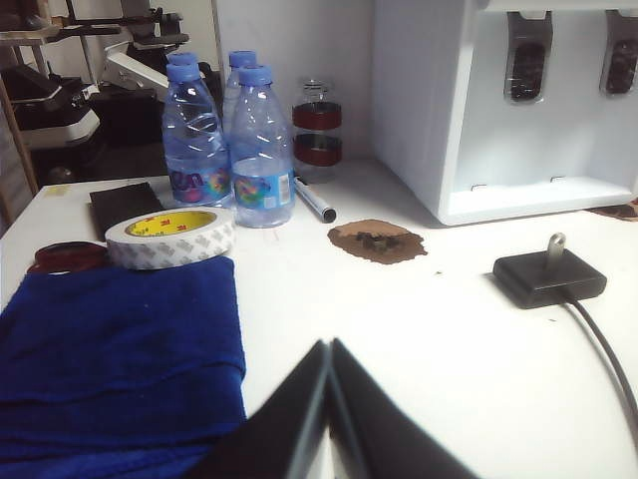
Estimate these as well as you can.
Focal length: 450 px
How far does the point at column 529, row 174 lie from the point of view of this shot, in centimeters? 53.3
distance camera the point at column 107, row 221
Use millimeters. 489
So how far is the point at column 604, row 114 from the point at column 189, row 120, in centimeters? 45.8
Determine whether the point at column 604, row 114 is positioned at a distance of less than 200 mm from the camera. No.
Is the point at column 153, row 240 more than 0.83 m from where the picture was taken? No.
